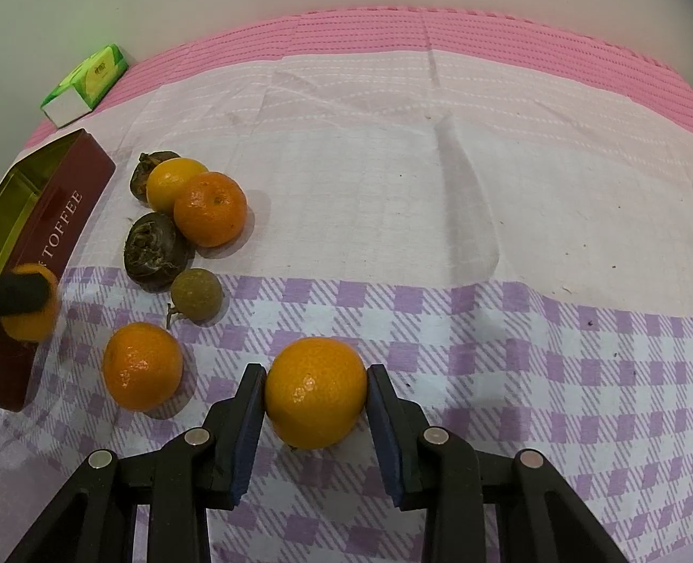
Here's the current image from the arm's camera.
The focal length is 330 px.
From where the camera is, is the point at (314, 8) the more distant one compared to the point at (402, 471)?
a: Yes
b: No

a: Yes

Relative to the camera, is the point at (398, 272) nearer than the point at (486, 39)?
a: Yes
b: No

a: Yes

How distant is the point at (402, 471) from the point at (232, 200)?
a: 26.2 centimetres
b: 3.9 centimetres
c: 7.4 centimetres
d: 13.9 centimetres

d: 13.9 centimetres

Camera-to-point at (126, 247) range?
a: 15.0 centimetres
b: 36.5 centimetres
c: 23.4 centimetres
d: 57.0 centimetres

a: 15.0 centimetres

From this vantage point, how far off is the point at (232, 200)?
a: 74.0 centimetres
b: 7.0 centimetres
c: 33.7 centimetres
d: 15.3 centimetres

d: 15.3 centimetres

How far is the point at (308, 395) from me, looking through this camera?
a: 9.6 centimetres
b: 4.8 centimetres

a: 9.6 centimetres

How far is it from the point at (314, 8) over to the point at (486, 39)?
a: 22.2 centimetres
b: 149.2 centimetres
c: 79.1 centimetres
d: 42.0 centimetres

a: 22.2 centimetres

